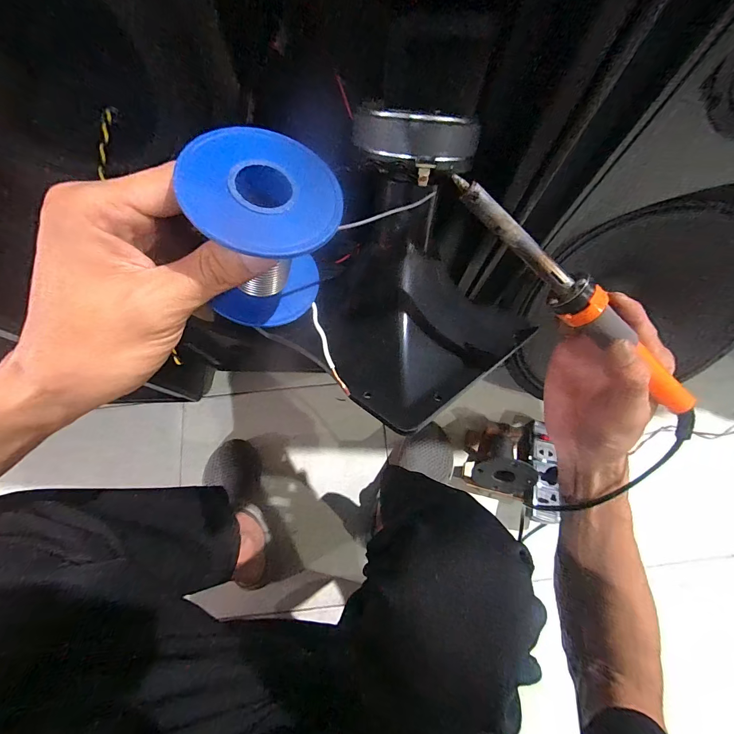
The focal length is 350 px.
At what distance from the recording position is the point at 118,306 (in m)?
0.14

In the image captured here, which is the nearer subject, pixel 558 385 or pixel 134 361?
pixel 134 361

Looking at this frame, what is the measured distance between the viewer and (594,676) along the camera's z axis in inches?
12.01

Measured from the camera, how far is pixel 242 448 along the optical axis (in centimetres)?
65.9

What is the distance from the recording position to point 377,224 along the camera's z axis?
0.816 ft

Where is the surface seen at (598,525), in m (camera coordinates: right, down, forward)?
(0.194, 0.133, 0.293)

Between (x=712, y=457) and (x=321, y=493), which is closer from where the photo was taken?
(x=321, y=493)

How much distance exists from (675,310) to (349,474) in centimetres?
61.4

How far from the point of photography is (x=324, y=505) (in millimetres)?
663

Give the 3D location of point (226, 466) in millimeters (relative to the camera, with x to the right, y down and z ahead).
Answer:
(-257, 182, 639)

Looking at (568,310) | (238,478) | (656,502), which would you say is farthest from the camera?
(656,502)

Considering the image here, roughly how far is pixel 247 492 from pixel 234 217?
1.999 ft

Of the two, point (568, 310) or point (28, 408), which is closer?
point (28, 408)

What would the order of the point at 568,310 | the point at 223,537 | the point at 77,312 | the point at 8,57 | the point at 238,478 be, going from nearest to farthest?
the point at 77,312 < the point at 568,310 < the point at 8,57 < the point at 223,537 < the point at 238,478

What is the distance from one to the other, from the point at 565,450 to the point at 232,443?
1.830 feet

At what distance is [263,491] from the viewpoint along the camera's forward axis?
2.146 feet

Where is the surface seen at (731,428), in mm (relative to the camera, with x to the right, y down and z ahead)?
(713, 121, 684)

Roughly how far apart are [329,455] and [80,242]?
1.984ft

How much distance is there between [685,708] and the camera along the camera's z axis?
0.76m

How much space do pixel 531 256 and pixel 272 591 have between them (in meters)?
0.65

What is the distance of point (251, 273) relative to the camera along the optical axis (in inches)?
5.88

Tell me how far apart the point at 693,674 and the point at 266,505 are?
98.4 centimetres

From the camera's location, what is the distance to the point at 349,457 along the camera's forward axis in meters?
0.69
